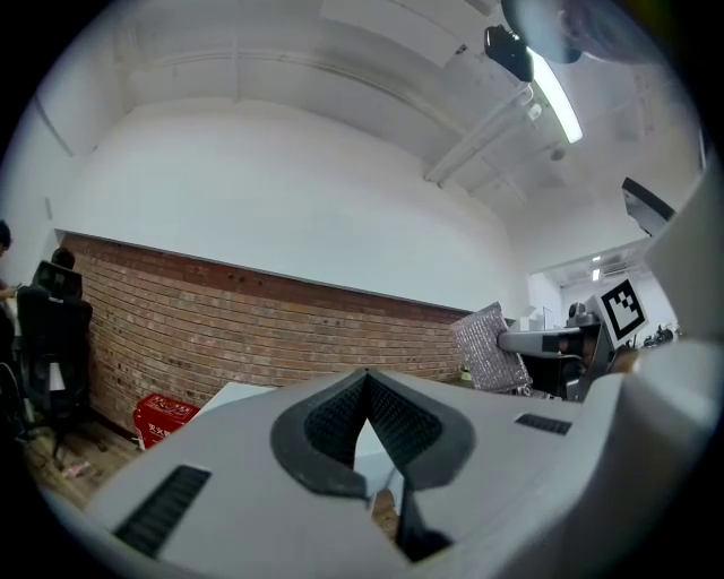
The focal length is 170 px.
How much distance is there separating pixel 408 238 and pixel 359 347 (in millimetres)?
918

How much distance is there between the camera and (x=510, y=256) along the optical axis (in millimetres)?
2171

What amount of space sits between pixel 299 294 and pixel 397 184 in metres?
1.269

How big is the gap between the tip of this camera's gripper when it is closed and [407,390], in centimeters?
3.4

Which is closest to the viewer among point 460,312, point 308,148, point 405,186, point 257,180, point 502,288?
point 257,180

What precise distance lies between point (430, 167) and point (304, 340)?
2.220 meters

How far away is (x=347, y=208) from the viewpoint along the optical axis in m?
1.134

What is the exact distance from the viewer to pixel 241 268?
91.6cm

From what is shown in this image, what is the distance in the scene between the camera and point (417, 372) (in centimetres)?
126.3

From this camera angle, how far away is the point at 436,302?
4.230ft

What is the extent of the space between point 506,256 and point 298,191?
2.786 metres

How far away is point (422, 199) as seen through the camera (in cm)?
148.9

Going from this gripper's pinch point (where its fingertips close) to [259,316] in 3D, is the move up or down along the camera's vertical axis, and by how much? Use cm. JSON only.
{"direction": "down", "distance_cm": 11.4}

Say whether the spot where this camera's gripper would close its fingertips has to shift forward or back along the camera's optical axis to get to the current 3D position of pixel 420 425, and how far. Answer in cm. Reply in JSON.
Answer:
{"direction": "back", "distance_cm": 4.8}

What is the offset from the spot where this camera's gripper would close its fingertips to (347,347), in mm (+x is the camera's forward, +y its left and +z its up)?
(978, 112, -344)

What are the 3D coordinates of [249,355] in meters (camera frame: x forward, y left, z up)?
(0.845, 0.664, -0.395)

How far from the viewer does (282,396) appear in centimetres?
7.3

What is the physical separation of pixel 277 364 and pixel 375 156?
1.866 metres

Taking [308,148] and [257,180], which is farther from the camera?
[308,148]

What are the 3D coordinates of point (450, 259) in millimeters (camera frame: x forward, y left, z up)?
(1469, -811, 266)

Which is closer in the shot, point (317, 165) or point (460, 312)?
point (317, 165)

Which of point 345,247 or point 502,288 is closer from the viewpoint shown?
point 345,247

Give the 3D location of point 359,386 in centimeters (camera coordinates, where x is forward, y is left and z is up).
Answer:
(9.9, 0.3, -6.2)

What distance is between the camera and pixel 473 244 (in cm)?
170.2

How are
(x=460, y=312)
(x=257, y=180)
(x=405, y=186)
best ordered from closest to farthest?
(x=257, y=180) < (x=405, y=186) < (x=460, y=312)

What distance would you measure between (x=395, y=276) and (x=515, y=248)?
258.4cm

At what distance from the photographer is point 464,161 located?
1.305m
